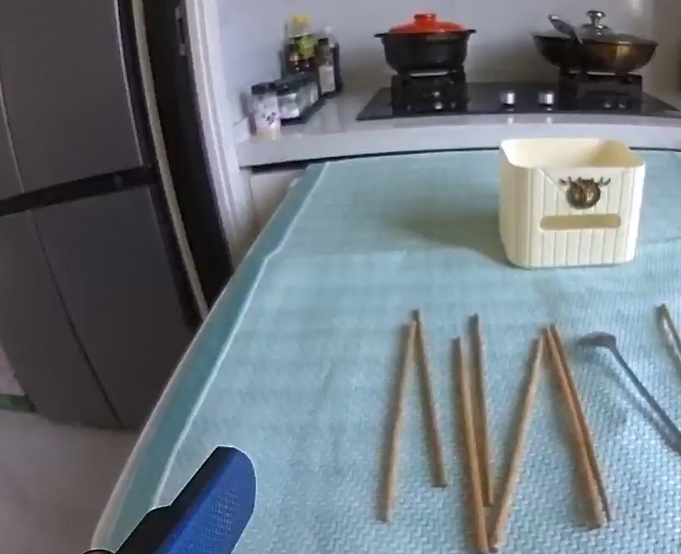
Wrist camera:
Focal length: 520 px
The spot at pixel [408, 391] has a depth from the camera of 43.4 centimetres.
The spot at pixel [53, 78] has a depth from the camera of 99.9 centimetres.
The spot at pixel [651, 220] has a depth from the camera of 64.8 centimetres.
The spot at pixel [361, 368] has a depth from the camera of 47.2 centimetres.
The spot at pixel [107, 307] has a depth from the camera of 127.2 centimetres.
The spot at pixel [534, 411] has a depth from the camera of 38.4 centimetres.
